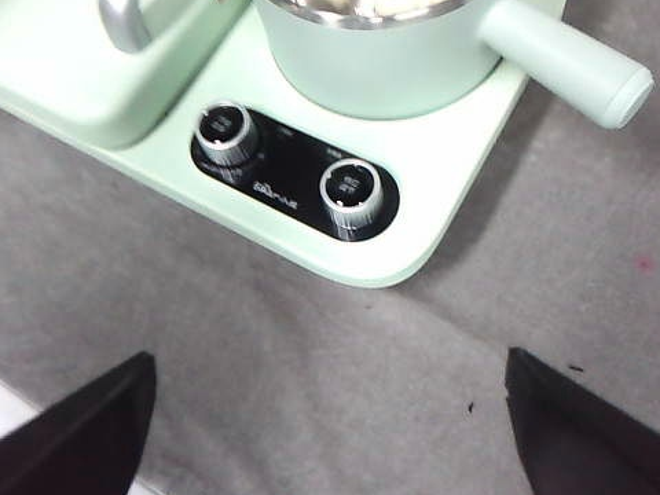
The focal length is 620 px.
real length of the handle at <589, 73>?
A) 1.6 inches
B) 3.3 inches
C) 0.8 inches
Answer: B
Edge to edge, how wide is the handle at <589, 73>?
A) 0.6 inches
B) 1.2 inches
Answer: B
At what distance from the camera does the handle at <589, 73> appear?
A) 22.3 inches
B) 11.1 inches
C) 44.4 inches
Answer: B
